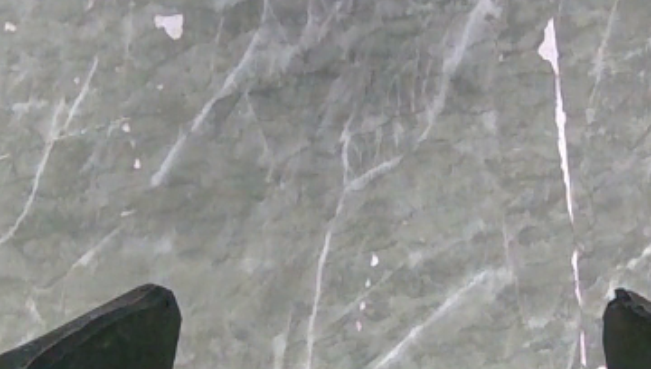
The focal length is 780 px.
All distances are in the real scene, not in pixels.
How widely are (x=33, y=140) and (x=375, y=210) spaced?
0.483 feet

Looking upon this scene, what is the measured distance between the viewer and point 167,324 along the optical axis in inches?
5.79

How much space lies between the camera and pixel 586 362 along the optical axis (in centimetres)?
37.1

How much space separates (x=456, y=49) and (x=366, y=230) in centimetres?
9.7

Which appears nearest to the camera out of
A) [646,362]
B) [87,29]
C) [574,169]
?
[646,362]

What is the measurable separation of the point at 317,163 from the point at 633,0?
0.605 ft

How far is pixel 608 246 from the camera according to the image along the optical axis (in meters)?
0.376

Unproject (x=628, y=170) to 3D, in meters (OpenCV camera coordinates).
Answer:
(0.154, -0.007, 0.381)

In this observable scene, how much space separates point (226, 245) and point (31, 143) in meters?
0.089

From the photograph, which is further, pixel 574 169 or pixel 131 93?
pixel 574 169

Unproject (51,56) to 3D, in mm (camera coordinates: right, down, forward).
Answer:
(-112, -53, 340)

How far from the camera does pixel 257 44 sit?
355 millimetres

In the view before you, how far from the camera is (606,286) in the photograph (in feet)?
1.231

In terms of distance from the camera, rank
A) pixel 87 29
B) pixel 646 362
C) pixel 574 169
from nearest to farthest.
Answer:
pixel 646 362, pixel 87 29, pixel 574 169

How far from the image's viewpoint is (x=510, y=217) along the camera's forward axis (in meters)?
0.369

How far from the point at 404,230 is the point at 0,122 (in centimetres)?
17.6

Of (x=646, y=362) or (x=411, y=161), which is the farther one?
(x=411, y=161)

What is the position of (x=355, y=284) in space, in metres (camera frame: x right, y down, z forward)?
(0.014, 0.046, 0.355)

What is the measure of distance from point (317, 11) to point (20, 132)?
0.136 metres

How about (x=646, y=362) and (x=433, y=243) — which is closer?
(x=646, y=362)

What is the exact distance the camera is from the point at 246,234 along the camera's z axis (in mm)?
349

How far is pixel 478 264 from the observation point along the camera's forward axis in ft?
1.197

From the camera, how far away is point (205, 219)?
0.346 meters
